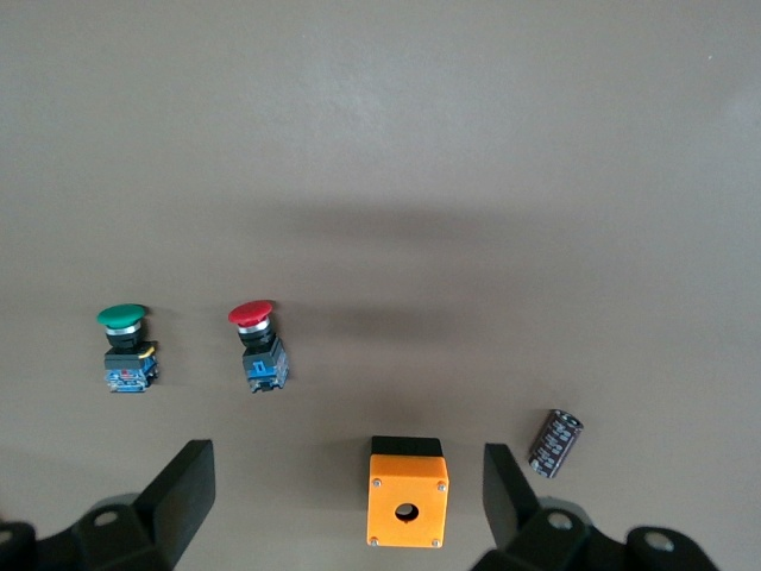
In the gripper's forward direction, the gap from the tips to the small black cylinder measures 27.2 cm.
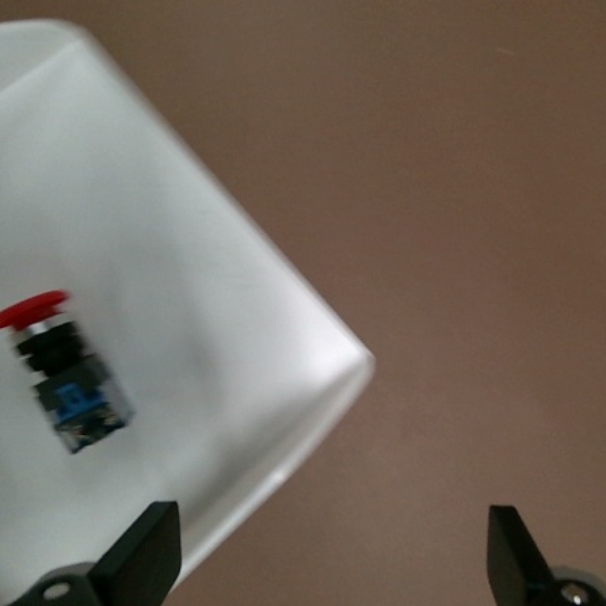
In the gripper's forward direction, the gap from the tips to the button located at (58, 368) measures 11.4 cm.
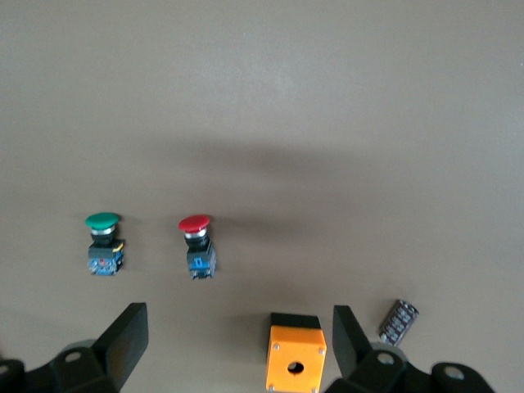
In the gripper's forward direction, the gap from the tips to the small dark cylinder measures 26.3 cm.
